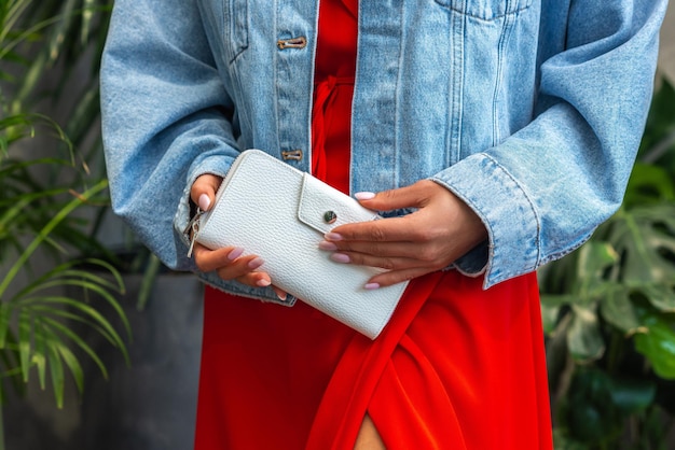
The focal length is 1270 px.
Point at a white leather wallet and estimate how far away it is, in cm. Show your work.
Location: (294, 238)
Opposite edges: (228, 173), (387, 320)
Span in pixels = √((387 − 228)² + (320 − 173)²) = 217 px
Actual span ≈ 20.0 cm
Depth = focal length × actual span / span in pixels = 1270 × 20.0 / 217 = 117.1 cm
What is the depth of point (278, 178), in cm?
116.0
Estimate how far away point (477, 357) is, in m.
1.177
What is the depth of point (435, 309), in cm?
119.0
